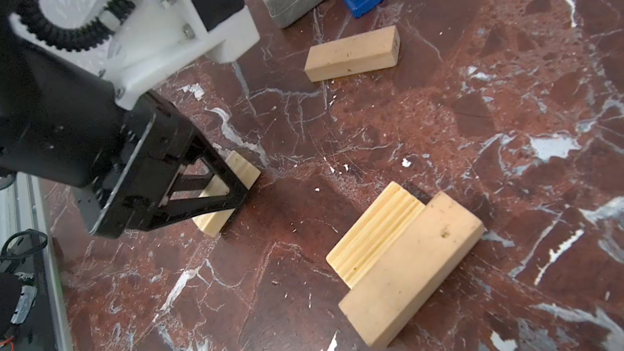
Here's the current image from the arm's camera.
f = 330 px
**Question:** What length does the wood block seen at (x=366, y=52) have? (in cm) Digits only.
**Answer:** 8

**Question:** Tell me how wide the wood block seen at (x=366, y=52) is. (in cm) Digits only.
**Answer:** 3

